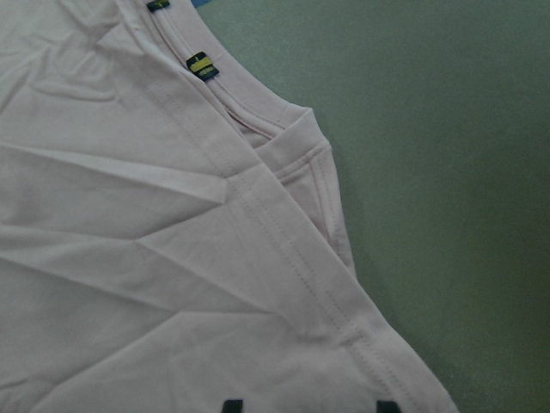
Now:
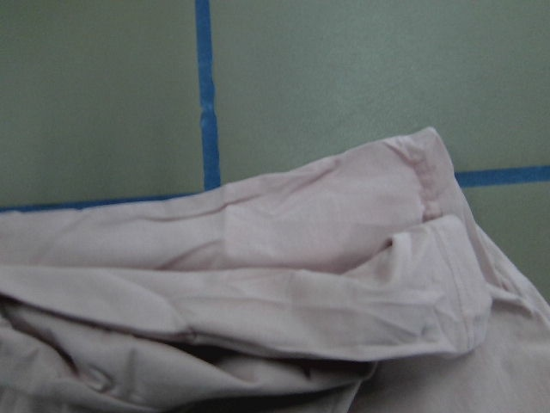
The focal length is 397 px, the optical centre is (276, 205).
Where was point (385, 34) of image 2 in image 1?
out of view
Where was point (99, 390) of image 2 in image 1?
out of view
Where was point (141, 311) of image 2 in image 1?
out of view
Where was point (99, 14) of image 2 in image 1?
out of view
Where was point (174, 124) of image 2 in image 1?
out of view
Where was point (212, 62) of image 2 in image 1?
out of view
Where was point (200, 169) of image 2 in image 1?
out of view
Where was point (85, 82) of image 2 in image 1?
out of view
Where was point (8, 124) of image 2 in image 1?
out of view
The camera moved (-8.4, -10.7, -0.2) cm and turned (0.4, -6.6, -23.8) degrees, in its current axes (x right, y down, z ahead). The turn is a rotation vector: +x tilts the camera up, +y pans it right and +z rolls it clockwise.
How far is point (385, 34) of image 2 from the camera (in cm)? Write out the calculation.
Same point in image 1: out of view, so can't triangulate
Depth ≈ 26.8 cm
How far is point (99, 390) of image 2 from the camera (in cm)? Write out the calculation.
Same point in image 1: out of view, so can't triangulate
Depth ≈ 18.4 cm
